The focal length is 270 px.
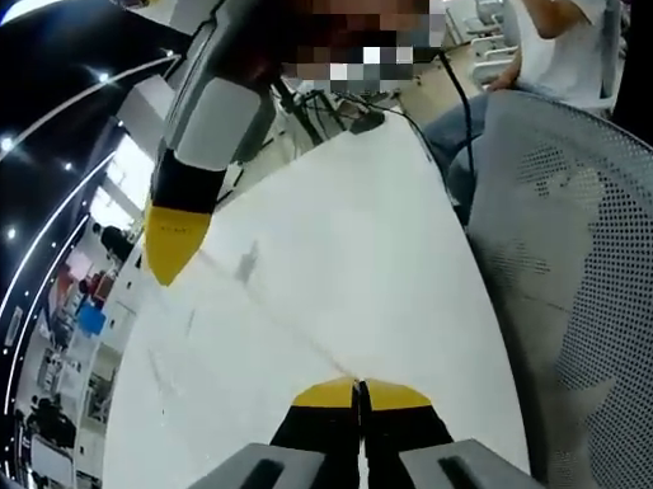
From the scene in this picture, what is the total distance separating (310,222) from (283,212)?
0.126m

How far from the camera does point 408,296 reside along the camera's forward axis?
28.2 centimetres

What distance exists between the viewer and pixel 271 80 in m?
0.084

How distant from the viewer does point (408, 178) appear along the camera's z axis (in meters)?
0.417

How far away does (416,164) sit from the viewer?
17.01 inches

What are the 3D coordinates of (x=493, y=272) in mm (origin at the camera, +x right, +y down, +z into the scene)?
(174, 28, 242)

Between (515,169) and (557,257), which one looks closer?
(557,257)

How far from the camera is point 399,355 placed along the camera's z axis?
245mm

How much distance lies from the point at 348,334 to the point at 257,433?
0.180 meters

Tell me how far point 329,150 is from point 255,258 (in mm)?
355

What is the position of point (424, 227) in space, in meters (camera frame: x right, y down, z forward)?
(0.126, -0.022, 0.330)

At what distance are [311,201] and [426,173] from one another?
0.808 ft

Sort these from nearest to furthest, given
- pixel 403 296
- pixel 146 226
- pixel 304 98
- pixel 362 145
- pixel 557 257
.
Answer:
1. pixel 146 226
2. pixel 557 257
3. pixel 403 296
4. pixel 362 145
5. pixel 304 98

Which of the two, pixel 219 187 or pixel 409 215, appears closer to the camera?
pixel 219 187

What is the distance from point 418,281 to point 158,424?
60.2 centimetres

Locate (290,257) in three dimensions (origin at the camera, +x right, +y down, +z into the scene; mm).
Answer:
(-64, 22, 471)

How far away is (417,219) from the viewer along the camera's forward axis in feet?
1.144

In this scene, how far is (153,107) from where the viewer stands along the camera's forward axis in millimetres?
3083

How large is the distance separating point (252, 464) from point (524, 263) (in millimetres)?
248

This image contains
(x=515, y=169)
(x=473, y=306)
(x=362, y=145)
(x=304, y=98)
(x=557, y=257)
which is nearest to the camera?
(x=557, y=257)

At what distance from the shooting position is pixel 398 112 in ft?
2.074

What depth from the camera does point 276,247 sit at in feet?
1.718

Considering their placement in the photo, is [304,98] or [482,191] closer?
[482,191]
